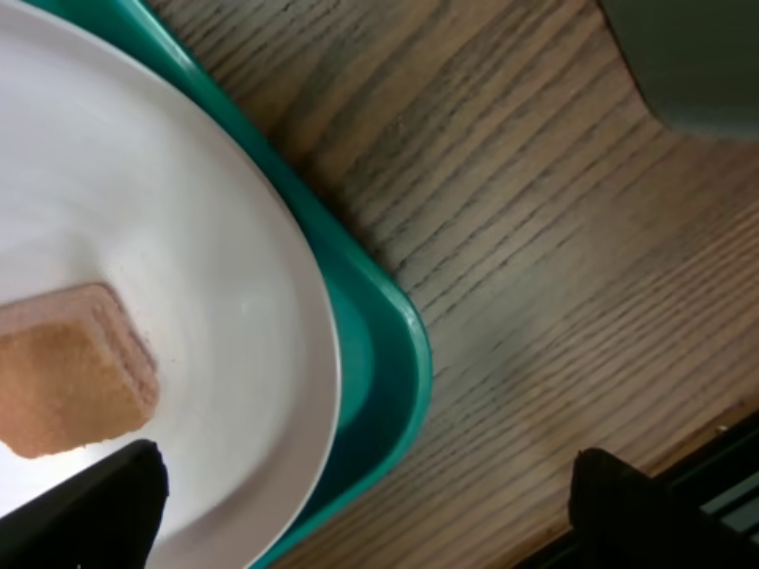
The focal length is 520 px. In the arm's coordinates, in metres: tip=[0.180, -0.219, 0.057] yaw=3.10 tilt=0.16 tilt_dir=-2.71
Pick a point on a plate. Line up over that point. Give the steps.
Plate: at (57, 179)
Where the gripper would land: (343, 350)
Gap right in the picture ≈ -0.069 m
Gap up in the picture ≈ 0.043 m
Picture right, in the arm's axes = (cos(yaw), sin(yaw)) = (cos(3.10), sin(3.10)) = (-0.999, 0.042)
Picture up, in the arm's axes = (-sin(yaw), cos(yaw)) = (-0.042, -0.999)
Move = gap right × picture right + gap up × picture up = -0.069 × (-0.999, 0.042) + 0.043 × (-0.042, -0.999) = (0.067, -0.046) m
Goal = tip + move = (0.180, -0.219) + (0.067, -0.046) = (0.247, -0.265) m
Length of the move = √(0.067² + (-0.046)²) = 0.081 m
Lined up already (within 0.02 m)? 0.081 ≥ 0.02, so no
